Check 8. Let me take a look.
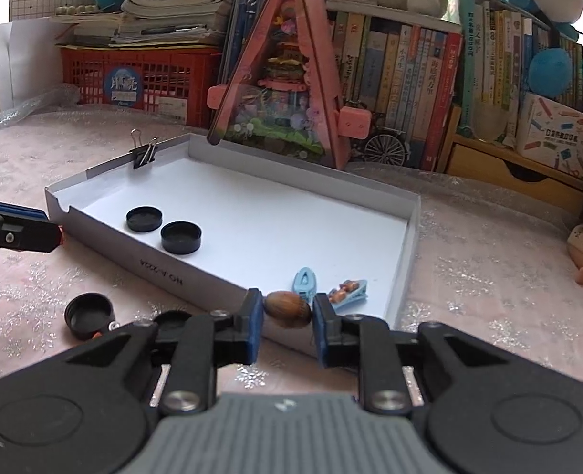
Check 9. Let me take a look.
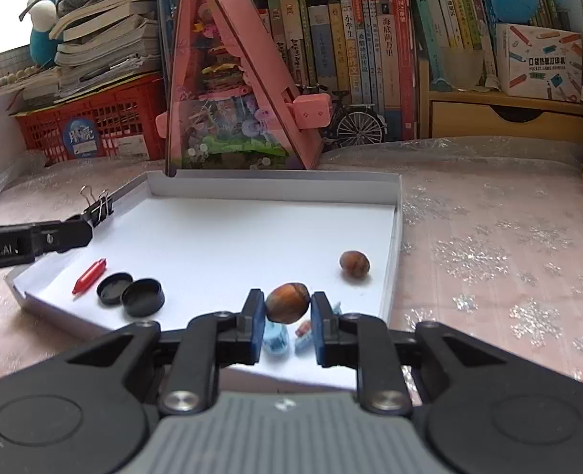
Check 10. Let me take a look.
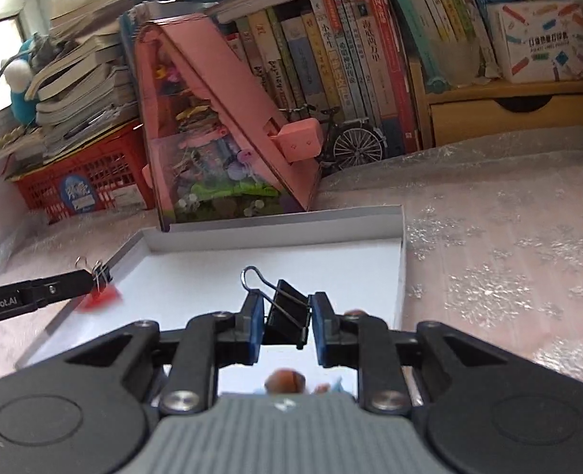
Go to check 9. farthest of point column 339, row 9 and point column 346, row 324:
point column 339, row 9
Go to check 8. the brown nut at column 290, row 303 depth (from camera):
5.4 in
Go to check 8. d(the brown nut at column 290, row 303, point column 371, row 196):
10.7 in
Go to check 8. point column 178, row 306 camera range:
9.0 in
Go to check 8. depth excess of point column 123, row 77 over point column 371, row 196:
6.9 in
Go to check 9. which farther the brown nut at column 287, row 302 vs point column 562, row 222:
point column 562, row 222
